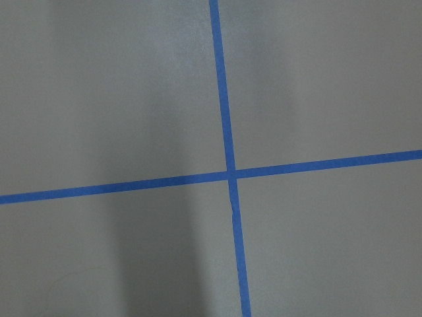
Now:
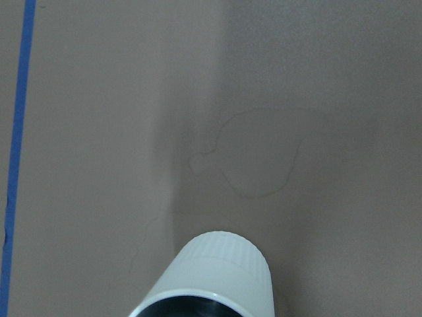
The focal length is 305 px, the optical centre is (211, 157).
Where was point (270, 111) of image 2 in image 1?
[75, 275]
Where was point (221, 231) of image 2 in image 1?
out of view
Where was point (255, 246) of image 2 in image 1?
out of view
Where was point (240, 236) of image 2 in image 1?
out of view
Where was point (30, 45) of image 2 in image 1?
out of view
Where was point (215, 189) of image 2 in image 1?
out of view
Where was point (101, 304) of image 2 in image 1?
out of view
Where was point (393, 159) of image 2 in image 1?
[154, 285]
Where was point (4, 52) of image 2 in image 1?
out of view
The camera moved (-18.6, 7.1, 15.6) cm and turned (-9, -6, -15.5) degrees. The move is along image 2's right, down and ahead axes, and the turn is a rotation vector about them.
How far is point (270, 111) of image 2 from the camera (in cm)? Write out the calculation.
In image 1: (75, 275)
Lens distortion: small
Corrected for the turn = (75, 275) rotated by (9, 6, 15.5) degrees = (98, 187)
Parallax in x = 98 - 270 = -172 px
Pixels from centre = 98 - 211 = -113 px
Depth = (focal length * move right - pixels from centre * move ahead) / parallax = (305 * (-18.6) - (-113) * 15.6) / (-172) = (-5673 - (-1762.8)) / (-172) = -3910.2 / (-172) = 22.7 cm
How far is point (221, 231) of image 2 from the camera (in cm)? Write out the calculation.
In image 1: out of view, so can't triangulate
Depth ~ 23.8 cm
